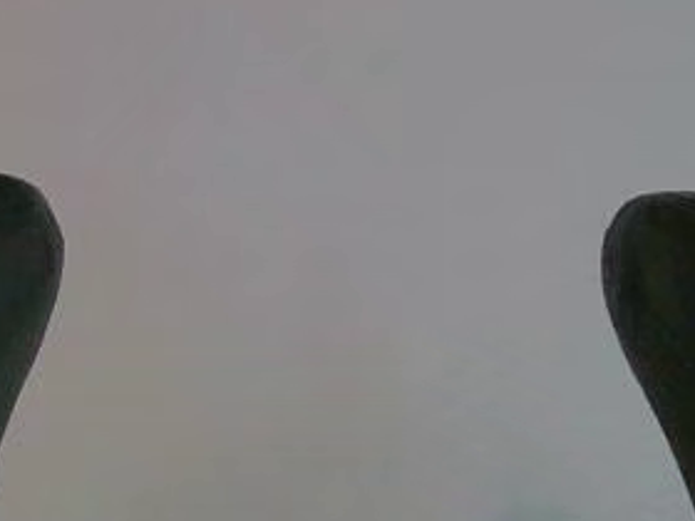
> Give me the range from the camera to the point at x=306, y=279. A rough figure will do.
246 mm
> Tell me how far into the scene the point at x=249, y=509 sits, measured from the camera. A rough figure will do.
198 mm
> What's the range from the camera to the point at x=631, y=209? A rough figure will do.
104 mm
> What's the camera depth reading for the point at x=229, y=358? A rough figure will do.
226 mm
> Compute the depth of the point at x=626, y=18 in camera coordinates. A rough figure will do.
338 mm
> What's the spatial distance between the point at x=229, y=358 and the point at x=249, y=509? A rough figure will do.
39 mm
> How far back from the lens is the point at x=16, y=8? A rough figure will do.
367 mm
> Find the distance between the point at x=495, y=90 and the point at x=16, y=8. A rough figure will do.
186 mm
